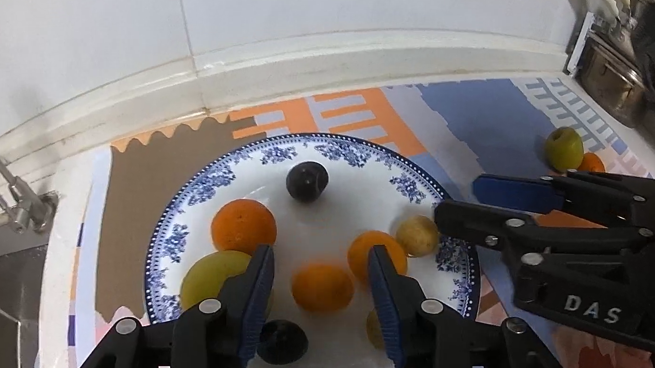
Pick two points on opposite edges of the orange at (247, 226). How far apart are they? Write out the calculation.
True span ≈ 3.8 cm
Edge pixels: (212, 221), (276, 231)
Span in pixels = sqrt((276 - 212)^2 + (231 - 221)^2) = 65 px
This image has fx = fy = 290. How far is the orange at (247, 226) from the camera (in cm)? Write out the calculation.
Depth = focal length * true span / span in pixels = 290 * 3.8 / 65 = 17.0 cm
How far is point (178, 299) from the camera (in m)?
0.15
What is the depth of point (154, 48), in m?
0.23
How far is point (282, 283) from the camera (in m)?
0.17
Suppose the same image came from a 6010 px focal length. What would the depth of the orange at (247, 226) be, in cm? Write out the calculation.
Depth = focal length * true span / span in pixels = 6010 * 3.8 / 65 = 351.4 cm
